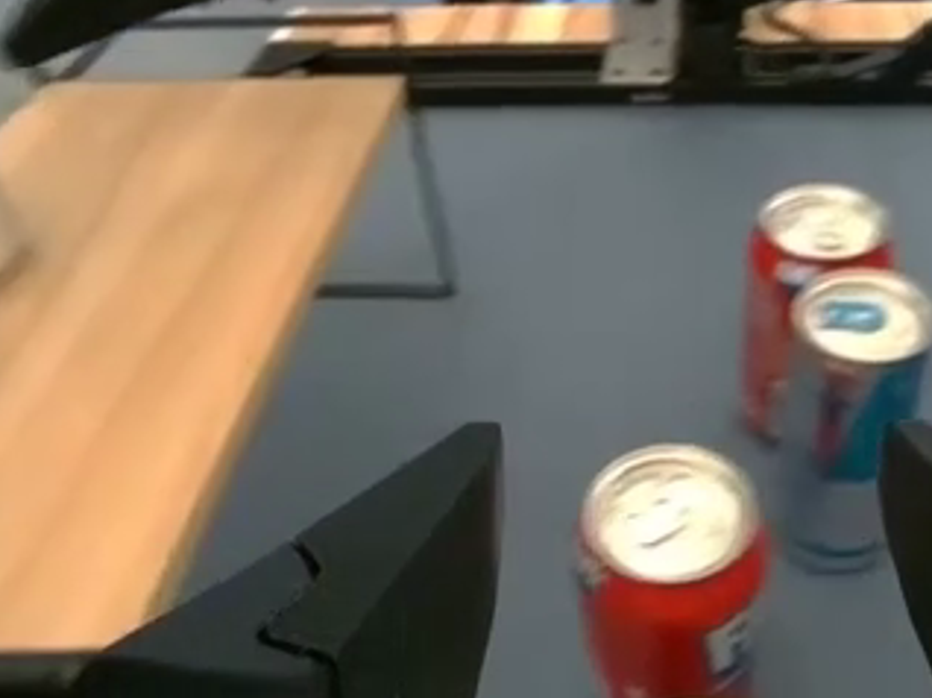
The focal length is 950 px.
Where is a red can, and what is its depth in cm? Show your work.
Location: (675, 570)
Endpoints: (581, 585), (763, 585)
Size in the image = 763 - 581 = 182 px
Real size: about 5.9 cm
Depth = focal length * real size / size in the image = 950 * 5.9 / 182 = 30.8 cm
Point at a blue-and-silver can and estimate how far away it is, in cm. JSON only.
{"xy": [851, 414], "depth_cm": 36.6}
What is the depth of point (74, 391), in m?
0.328
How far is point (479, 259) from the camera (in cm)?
62.0
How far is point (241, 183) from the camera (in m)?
0.424
